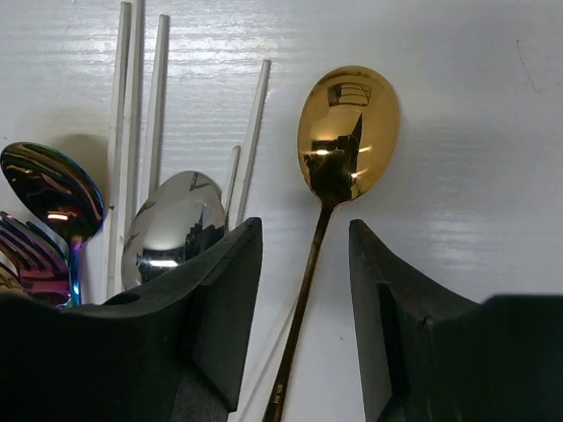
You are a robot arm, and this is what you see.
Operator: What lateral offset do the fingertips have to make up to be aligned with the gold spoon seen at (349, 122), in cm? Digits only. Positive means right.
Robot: 1.7
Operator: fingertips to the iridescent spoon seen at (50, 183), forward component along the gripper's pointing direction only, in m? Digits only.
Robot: 0.019
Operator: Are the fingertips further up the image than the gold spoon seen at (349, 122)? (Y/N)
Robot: N
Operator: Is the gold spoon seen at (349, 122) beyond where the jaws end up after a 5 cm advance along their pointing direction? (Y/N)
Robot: N
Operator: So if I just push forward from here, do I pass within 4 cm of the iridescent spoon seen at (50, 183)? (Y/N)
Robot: N
